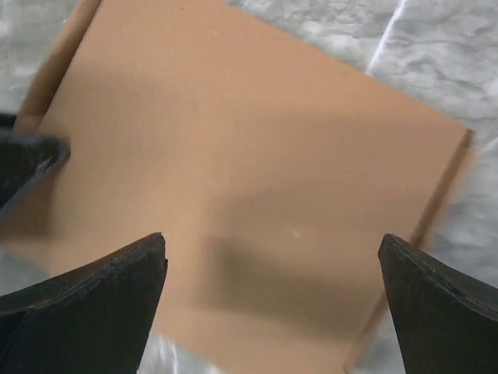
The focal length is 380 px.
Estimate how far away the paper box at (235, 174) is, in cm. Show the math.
Physical size ≈ 16.0 cm
Opposite edges: (156, 328), (303, 43)
Size in the image = √((303 - 156)² + (328 - 43)²) = 321 px
Depth = focal length × physical size / size in the image = 380 × 16.0 / 321 = 18.9 cm
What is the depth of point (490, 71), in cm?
20.9
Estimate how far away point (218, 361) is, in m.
0.19
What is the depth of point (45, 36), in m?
0.22
